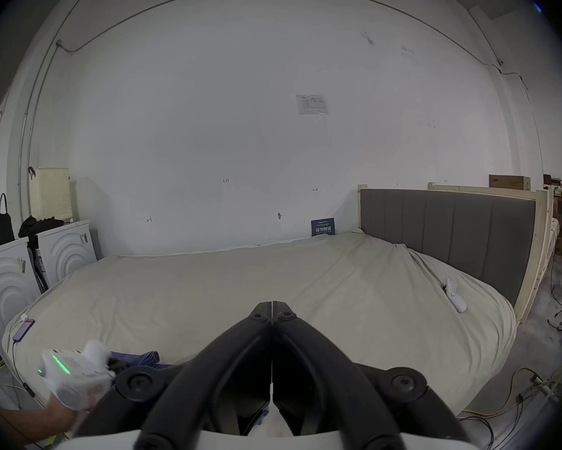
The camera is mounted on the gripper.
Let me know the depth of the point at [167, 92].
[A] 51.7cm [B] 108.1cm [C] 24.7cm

[B]

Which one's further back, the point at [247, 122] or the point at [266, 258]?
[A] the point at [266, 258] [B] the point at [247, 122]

[B]

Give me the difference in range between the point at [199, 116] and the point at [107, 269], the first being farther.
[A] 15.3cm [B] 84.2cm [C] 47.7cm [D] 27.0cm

[D]

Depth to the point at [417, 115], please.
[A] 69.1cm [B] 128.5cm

[B]

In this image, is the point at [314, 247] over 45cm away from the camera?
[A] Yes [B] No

[A]

